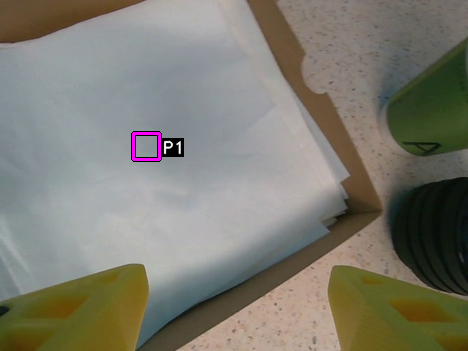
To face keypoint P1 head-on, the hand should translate 6.2 centimeters to the left and 0.3 centimeters up.
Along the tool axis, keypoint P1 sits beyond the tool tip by 11.1 centimeters.
